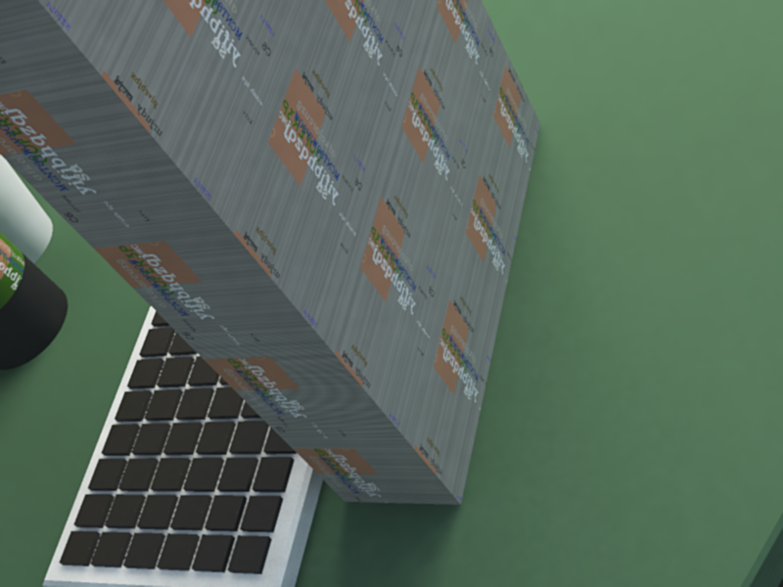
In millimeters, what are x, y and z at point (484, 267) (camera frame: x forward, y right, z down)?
(526, 42, -12)

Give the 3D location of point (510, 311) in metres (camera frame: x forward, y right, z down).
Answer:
(0.538, 0.055, 0.008)

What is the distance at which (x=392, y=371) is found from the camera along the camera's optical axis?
1.448 ft

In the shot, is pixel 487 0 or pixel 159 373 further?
pixel 487 0

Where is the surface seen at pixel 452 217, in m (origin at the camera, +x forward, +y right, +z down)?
(0.498, 0.026, -0.032)

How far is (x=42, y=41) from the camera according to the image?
30.1 centimetres

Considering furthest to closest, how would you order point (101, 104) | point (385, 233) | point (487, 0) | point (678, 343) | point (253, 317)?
point (487, 0) → point (678, 343) → point (385, 233) → point (253, 317) → point (101, 104)

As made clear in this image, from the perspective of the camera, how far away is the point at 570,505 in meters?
0.467

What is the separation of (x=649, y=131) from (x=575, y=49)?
0.269 feet

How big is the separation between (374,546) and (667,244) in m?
0.186

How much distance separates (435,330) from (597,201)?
12.7cm

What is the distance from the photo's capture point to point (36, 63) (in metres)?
0.308

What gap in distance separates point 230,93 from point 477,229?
0.187 metres

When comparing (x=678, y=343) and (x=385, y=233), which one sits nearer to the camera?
(x=385, y=233)

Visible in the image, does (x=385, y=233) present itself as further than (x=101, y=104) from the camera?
Yes

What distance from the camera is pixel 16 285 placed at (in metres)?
0.642

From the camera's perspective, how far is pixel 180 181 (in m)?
0.339

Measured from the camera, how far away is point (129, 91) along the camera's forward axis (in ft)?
1.038

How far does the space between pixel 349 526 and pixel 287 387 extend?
100 mm

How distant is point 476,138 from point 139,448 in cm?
21.8

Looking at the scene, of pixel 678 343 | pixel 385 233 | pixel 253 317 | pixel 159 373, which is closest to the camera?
pixel 253 317

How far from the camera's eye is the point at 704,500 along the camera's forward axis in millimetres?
445

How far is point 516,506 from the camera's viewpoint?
47.7 centimetres
